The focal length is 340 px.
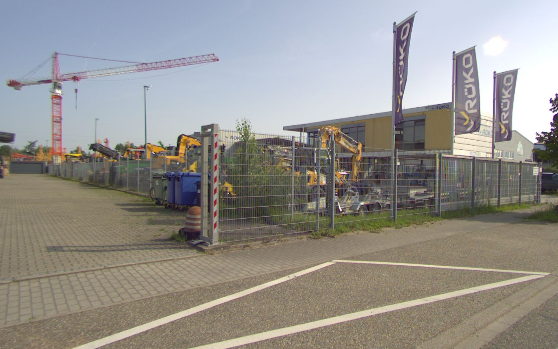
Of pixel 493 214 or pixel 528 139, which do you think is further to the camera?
pixel 528 139

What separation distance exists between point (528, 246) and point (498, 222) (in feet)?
11.1

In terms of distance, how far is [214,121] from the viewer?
6181 millimetres

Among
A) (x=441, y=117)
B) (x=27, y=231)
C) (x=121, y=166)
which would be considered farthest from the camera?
(x=441, y=117)

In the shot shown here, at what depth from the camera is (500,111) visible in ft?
50.5

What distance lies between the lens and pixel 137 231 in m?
7.92

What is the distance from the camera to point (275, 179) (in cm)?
1020

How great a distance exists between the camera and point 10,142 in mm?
60778

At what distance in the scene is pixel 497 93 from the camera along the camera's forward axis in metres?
15.5

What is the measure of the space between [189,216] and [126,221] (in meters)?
3.41

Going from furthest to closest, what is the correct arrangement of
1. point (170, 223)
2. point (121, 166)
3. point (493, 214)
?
1. point (121, 166)
2. point (493, 214)
3. point (170, 223)

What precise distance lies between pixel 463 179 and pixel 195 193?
32.5 ft

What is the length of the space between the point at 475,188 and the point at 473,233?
17.1 feet

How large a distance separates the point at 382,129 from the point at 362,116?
10.4 ft

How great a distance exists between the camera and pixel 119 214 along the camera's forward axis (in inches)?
433

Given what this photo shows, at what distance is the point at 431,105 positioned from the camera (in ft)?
109

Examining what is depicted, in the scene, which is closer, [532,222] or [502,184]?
[532,222]

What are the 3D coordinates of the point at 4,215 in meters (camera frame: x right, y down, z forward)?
(-7.99, 1.14, 10.30)

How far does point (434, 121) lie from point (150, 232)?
31480mm

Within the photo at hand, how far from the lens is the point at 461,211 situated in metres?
11.9

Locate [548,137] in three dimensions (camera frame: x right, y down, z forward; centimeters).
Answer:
(1059, -139, 1317)

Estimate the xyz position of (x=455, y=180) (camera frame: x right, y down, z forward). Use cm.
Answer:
(642, 19, 1231)

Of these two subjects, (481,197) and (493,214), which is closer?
(493,214)
